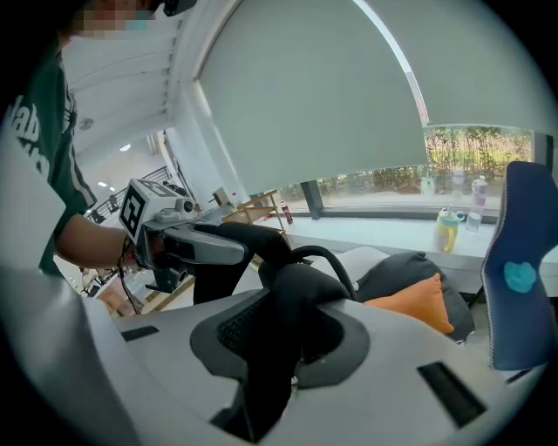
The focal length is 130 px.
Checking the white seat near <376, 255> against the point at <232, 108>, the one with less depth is the white seat near <376, 255>.
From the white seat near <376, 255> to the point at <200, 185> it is 3249 mm.
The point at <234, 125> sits 1274 mm from the camera.
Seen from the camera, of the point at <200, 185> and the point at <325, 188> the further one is the point at <200, 185>.
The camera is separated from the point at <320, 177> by 962 mm.
